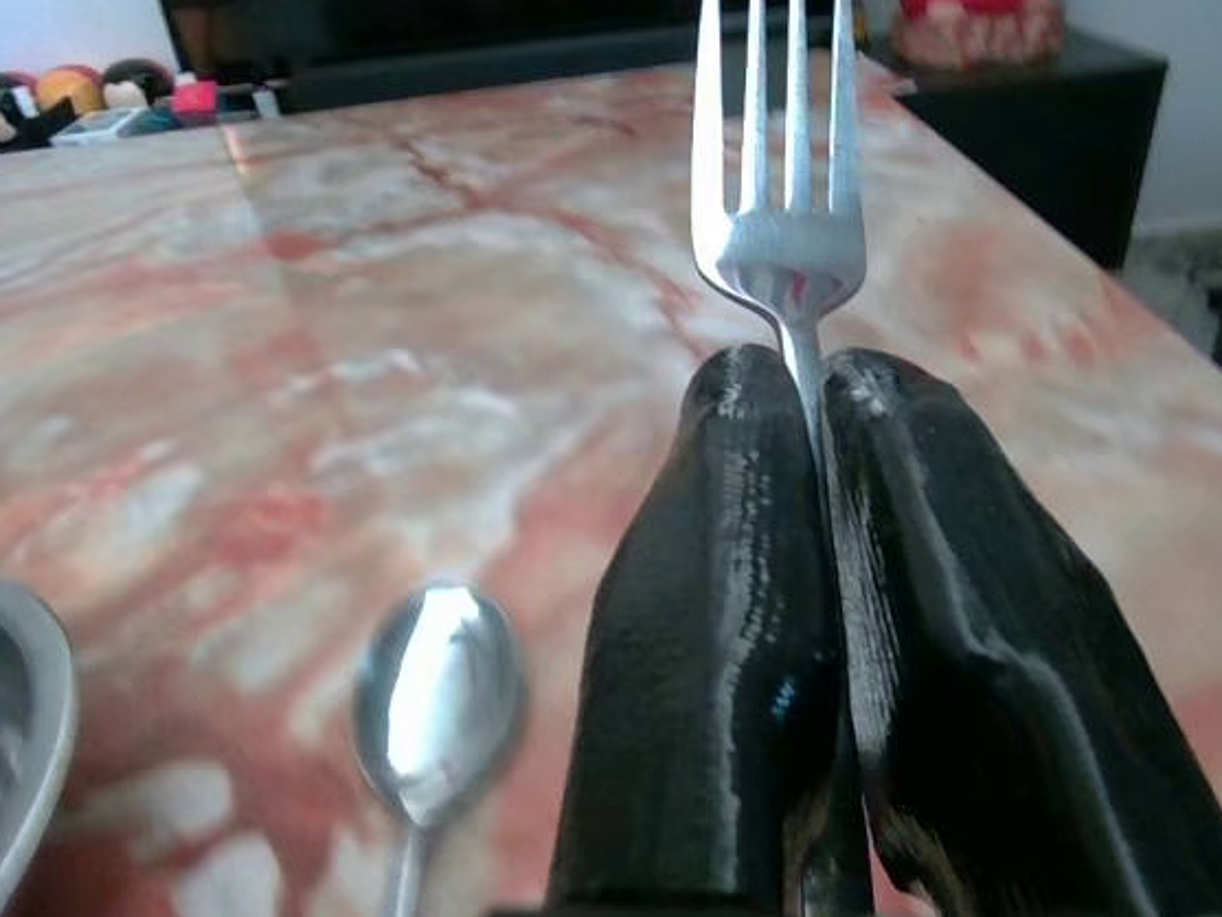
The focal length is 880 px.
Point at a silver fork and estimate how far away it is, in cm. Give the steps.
Location: (788, 262)
Edge pixels: (691, 228), (860, 219)
Apparent span = √((860 - 691)² + (228 - 219)²) = 169 px
True span ≈ 2.4 cm
Depth = focal length × true span / apparent span = 880 × 2.4 / 169 = 12.5 cm
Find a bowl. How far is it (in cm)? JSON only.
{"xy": [34, 705], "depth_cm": 18.4}
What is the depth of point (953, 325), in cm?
35.2
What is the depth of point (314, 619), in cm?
24.3
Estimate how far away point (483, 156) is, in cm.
64.8
